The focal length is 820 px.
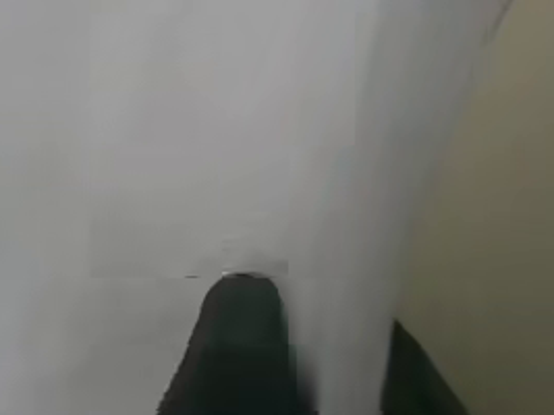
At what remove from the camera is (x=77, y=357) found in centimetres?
10.2

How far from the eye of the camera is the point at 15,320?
10.6cm

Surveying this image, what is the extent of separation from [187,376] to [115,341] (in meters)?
0.034

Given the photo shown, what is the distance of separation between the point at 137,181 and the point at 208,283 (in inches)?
0.67

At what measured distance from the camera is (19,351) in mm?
104

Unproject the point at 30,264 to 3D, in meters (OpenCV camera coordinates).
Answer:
(-0.033, 0.008, 0.107)

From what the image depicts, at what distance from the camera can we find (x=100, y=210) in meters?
0.106

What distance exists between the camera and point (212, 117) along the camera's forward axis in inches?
4.11

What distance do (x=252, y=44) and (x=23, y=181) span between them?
0.036 meters

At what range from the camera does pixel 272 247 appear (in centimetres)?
9.4

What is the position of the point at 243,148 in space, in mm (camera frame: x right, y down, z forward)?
(-4, -7, 101)

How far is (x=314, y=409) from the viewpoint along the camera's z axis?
71 mm

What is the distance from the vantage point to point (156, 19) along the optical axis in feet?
0.362

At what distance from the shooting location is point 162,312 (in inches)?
3.96

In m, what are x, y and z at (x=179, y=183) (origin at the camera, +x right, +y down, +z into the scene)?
(-0.012, -0.003, 0.104)
